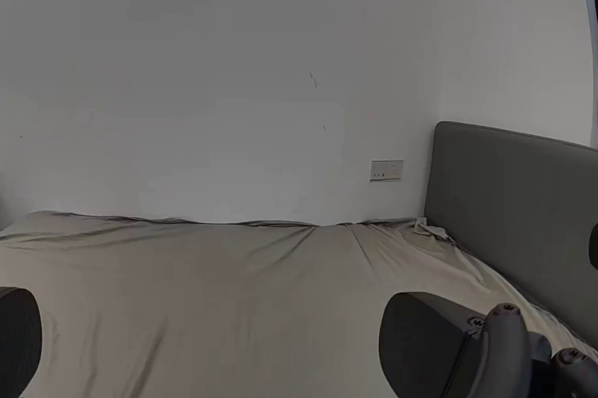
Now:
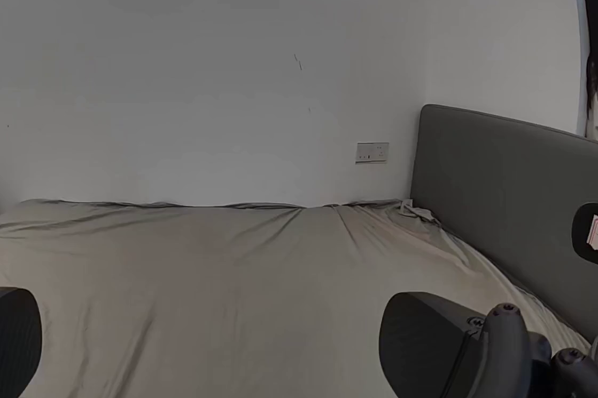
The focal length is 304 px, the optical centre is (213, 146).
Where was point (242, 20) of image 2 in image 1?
[257, 36]
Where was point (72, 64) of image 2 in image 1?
[88, 77]
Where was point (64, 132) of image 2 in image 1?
[77, 144]
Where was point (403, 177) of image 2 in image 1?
[417, 195]
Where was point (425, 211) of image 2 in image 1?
[439, 229]
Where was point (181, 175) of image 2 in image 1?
[194, 191]
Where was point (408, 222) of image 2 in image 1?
[422, 240]
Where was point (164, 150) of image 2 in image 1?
[178, 165]
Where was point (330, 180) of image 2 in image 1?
[344, 197]
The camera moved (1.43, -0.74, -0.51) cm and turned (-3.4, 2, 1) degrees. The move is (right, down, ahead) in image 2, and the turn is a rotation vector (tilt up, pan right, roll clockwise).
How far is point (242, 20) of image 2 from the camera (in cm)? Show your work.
In image 1: (257, 36)
Lens distortion: too large to triangulate
Estimated depth ≈ 118.4 cm
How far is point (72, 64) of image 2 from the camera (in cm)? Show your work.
In image 1: (88, 77)
Lens distortion: too large to triangulate
Estimated depth ≈ 121.2 cm
